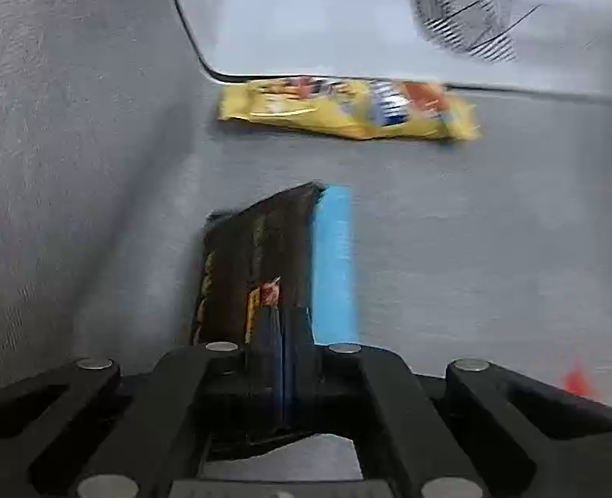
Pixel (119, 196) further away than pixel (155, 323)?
No.

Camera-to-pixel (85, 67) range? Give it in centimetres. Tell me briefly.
Estimated at 16.2 centimetres.

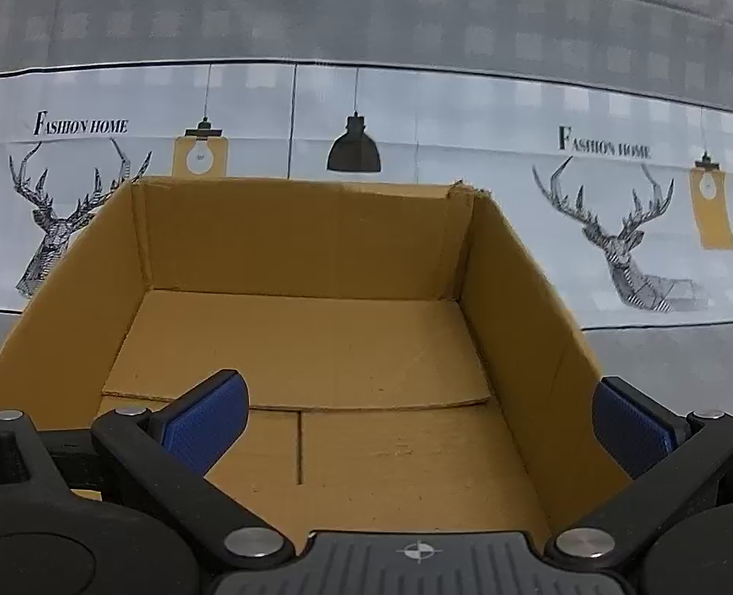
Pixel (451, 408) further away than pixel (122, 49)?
No.

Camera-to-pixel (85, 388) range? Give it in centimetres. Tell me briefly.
Estimated at 28.7 centimetres.

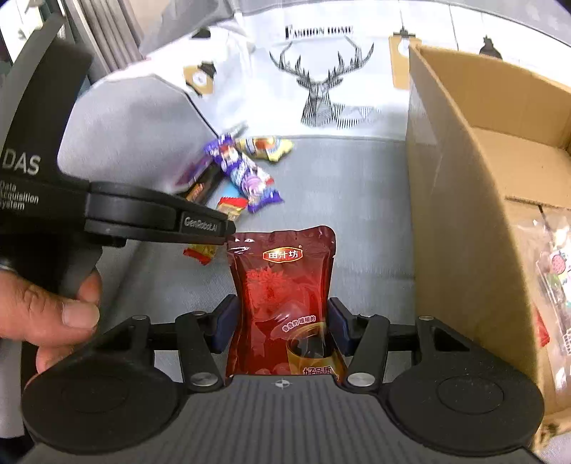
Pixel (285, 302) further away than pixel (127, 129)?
No.

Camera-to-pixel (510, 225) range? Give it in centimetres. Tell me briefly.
Estimated at 6.5 centimetres.

